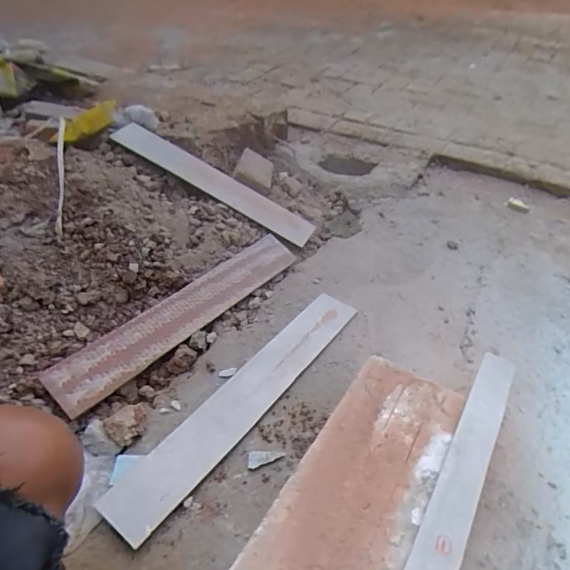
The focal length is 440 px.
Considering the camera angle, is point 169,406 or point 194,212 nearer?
point 169,406

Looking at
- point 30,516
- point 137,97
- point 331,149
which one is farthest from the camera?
point 137,97

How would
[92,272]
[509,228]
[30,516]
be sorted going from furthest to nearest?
1. [509,228]
2. [92,272]
3. [30,516]

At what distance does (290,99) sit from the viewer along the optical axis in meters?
2.06

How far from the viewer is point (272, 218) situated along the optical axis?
1231mm

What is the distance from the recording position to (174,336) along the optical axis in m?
0.86

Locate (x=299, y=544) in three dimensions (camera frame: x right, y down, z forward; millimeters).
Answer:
(18, 308, 517)

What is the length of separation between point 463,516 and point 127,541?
444 mm

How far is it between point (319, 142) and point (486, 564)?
1.42m

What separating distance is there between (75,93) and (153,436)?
4.868ft

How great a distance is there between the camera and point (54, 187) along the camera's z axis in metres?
1.00

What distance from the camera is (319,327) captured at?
0.92m

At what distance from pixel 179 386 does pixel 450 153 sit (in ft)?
4.07

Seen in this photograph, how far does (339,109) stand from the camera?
1846 mm

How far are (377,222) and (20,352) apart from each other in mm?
935

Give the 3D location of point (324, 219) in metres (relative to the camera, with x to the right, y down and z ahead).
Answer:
(0.118, -0.198, 1.309)

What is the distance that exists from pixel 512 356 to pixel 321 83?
1.67m

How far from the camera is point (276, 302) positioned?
1.00 meters

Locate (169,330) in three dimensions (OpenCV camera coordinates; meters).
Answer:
(-0.229, 0.091, 0.866)

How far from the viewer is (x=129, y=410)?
740mm

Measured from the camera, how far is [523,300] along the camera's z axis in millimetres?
1013

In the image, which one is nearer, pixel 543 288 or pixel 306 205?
pixel 543 288

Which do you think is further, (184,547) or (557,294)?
(557,294)
